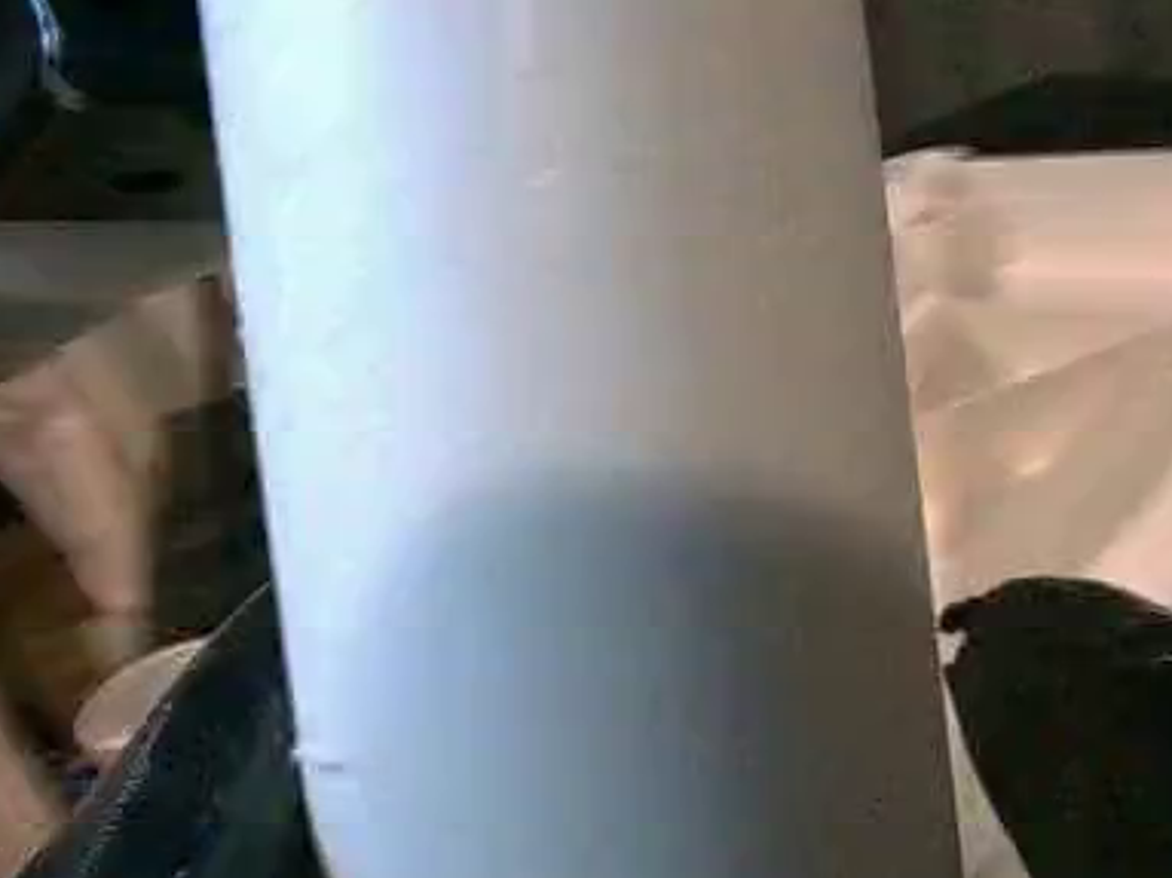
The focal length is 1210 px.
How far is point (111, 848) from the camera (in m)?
0.067
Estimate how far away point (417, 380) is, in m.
0.070
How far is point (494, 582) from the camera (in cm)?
6.9
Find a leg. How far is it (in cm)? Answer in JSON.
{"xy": [579, 411], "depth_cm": 6.8}
